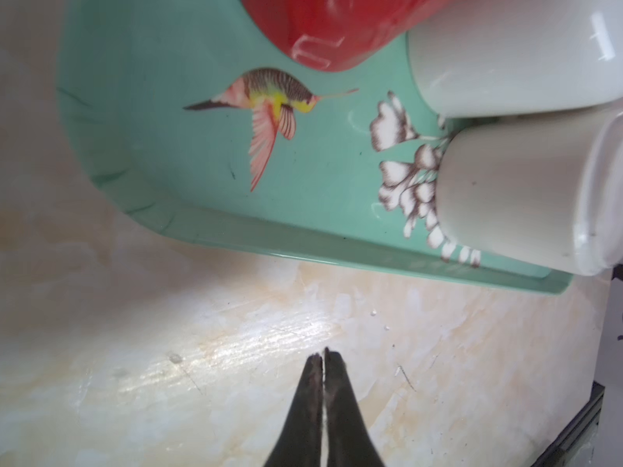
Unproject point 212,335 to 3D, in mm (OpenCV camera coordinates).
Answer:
(-46, 45, 127)

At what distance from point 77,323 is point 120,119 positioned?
0.239ft

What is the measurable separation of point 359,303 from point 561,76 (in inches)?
5.64

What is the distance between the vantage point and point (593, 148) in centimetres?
11.6

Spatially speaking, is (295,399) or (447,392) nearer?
(295,399)

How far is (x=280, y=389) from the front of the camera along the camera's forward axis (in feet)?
0.494

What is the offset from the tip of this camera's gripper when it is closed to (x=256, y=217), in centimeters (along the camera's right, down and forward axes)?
(-3.0, -5.5, 2.8)

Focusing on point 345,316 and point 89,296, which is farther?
point 345,316

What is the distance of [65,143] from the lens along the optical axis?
0.091 m

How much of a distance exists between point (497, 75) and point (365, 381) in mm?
186

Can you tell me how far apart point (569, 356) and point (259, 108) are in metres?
0.551

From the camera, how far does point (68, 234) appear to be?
0.096 m

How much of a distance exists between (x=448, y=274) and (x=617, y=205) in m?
0.092

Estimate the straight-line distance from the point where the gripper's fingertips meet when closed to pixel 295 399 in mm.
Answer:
25

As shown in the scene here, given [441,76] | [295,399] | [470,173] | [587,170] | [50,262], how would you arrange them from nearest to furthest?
[295,399] → [50,262] → [587,170] → [441,76] → [470,173]

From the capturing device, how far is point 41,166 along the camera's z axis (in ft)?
0.294

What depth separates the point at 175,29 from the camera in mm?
98

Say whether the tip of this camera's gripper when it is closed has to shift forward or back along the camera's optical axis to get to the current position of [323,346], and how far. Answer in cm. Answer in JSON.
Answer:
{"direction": "forward", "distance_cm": 6.4}

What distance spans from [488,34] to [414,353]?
0.195 meters

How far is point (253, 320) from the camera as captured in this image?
0.136 m

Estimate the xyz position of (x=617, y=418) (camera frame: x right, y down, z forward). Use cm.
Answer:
(62.1, 35.2, 51.5)

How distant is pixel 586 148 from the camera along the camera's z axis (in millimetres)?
118

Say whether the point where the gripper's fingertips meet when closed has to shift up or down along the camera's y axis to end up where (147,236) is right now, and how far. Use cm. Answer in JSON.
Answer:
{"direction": "up", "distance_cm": 4.7}

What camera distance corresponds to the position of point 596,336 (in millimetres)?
449

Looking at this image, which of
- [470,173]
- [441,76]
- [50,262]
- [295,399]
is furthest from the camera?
[470,173]

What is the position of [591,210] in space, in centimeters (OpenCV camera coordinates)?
(13.4, -1.0, 11.9)

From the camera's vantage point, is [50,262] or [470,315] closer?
[50,262]
